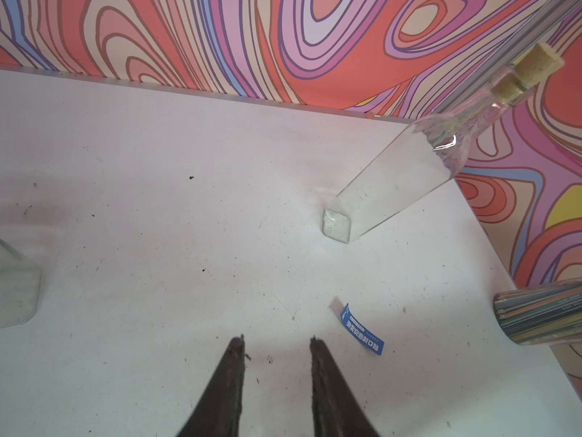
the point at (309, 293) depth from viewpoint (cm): 33.8
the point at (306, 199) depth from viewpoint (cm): 40.8
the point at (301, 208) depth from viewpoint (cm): 39.4
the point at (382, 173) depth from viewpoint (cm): 29.2
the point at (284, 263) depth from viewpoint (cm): 34.1
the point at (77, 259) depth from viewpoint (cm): 24.2
